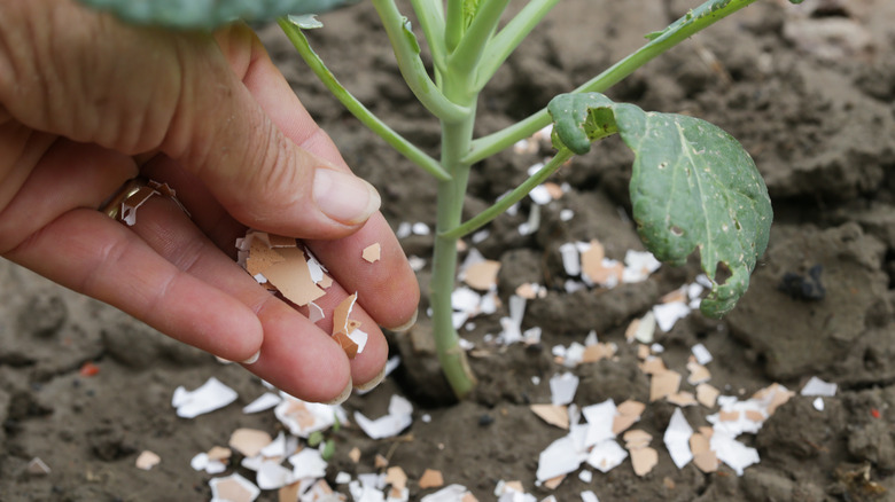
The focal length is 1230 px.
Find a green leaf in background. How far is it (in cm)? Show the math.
Location: (682, 189)
Opposite edges: (588, 95), (755, 263)
Apparent size = √((755 - 588)² + (263 - 95)²) = 237 px
True size ≈ 5.7 cm
Depth = focal length · true size / apparent size = 1230 · 5.7 / 237 = 29.6 cm
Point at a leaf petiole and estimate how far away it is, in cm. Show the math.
Location: (357, 104)
Opposite edges: (279, 24), (444, 180)
Apparent size = √((444 - 279)² + (180 - 24)²) = 227 px
True size ≈ 6.1 cm
Depth = focal length · true size / apparent size = 1230 · 6.1 / 227 = 33.1 cm
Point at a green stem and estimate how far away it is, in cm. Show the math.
Location: (448, 244)
Opposite edges: (454, 393), (457, 72)
Apparent size = √((457 - 454)² + (393 - 72)²) = 321 px
True size ≈ 9.7 cm
Depth = focal length · true size / apparent size = 1230 · 9.7 / 321 = 37.2 cm
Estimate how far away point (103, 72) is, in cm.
27.9
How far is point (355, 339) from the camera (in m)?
0.346
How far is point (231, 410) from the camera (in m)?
0.415
